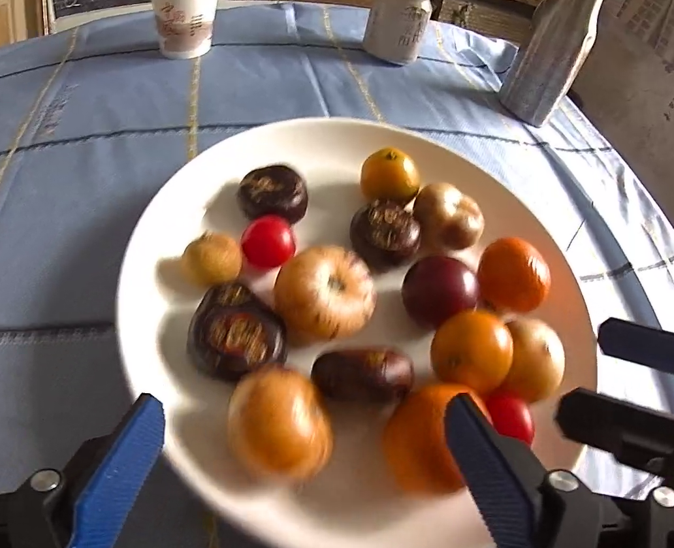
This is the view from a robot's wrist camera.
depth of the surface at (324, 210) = 24.2 cm.
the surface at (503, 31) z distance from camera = 118.5 cm.
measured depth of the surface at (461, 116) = 37.2 cm.
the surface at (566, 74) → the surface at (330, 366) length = 42.0 cm.
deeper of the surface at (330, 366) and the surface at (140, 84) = The surface at (140, 84).
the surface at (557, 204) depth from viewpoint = 32.7 cm.
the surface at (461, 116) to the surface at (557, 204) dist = 12.9 cm.
